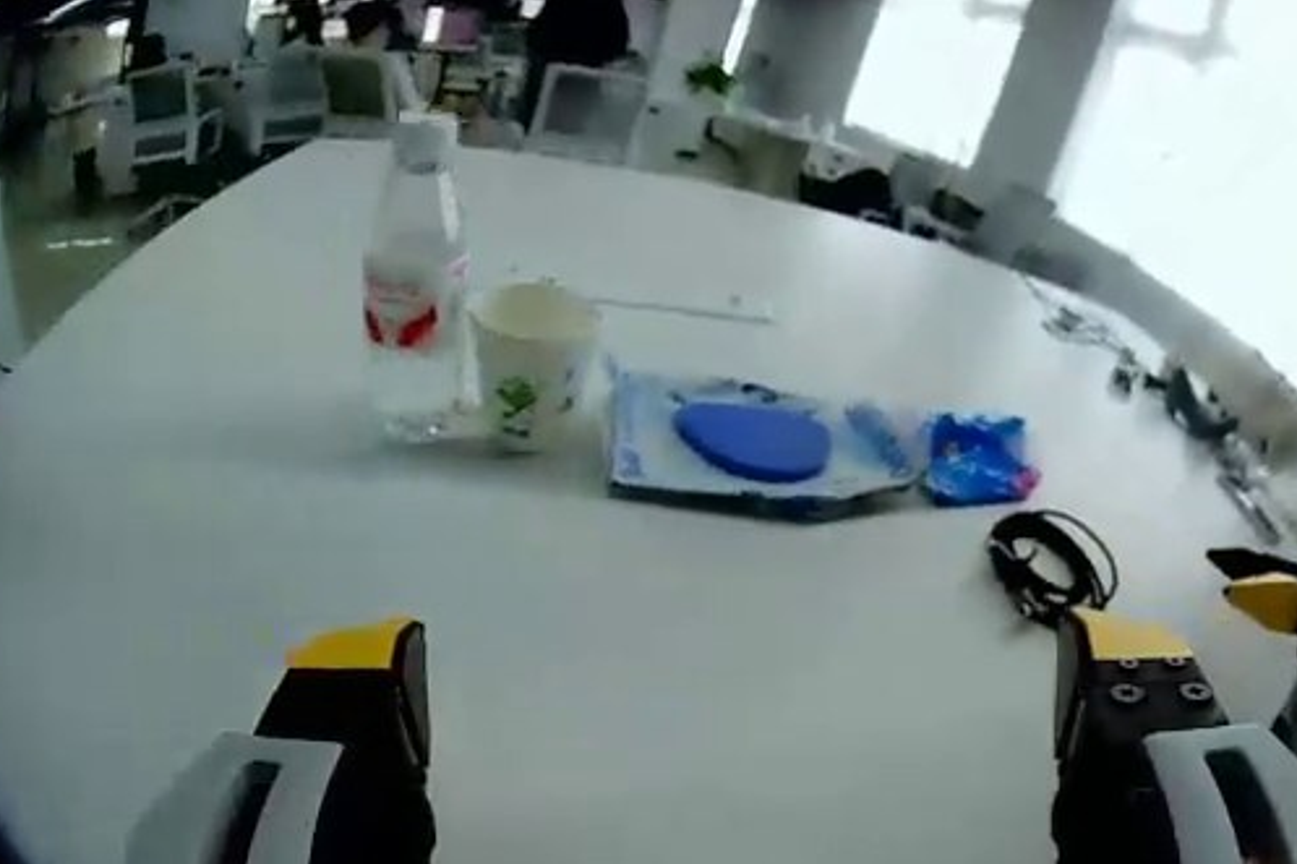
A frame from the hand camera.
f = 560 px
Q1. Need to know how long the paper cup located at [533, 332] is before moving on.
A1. 3.6 inches.

